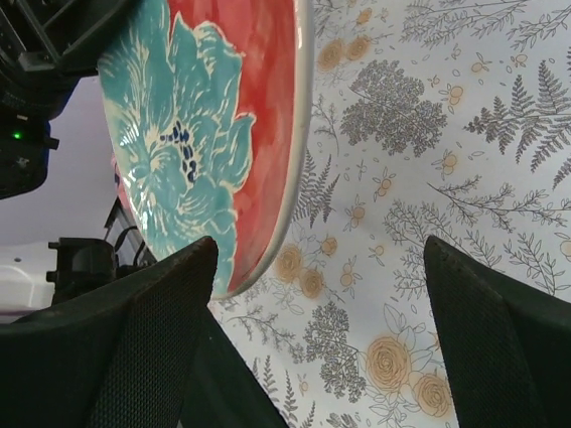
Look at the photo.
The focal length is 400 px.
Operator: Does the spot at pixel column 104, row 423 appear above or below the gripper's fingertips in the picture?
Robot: below
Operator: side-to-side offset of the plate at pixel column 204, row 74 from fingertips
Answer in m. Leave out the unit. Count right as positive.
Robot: -0.051
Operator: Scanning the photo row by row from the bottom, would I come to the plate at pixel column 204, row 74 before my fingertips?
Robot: no
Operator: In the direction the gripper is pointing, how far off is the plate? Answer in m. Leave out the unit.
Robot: 0.071
